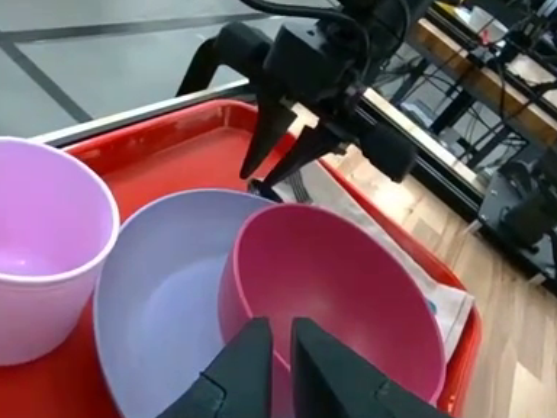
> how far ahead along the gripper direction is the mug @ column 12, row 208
0.151 m.
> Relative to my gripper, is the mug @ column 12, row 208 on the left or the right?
Left.
